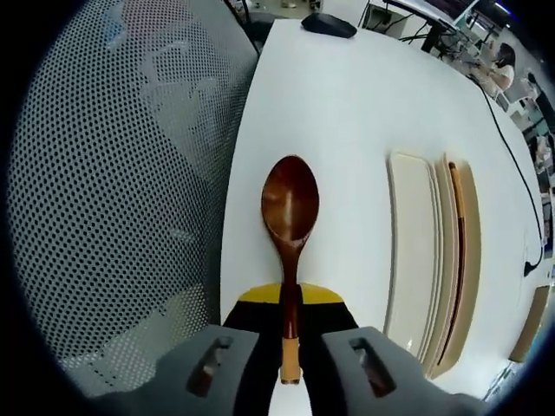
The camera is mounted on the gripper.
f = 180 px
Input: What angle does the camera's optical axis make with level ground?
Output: 76 deg
